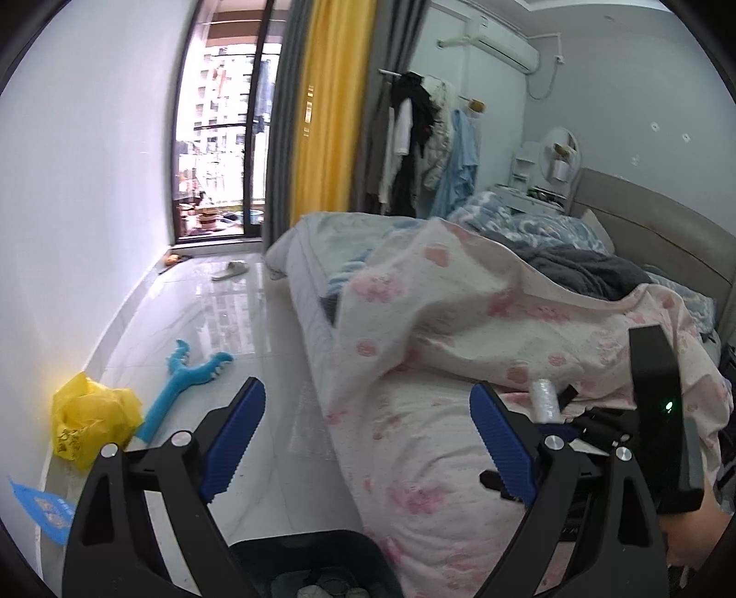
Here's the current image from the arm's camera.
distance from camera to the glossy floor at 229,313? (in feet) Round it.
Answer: 4
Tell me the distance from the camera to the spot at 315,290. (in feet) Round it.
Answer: 2
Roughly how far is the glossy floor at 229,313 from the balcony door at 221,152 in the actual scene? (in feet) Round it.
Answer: 7
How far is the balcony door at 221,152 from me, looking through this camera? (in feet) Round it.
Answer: 7
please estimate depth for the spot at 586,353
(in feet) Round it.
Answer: 1
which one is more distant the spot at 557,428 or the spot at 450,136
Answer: spot at 450,136
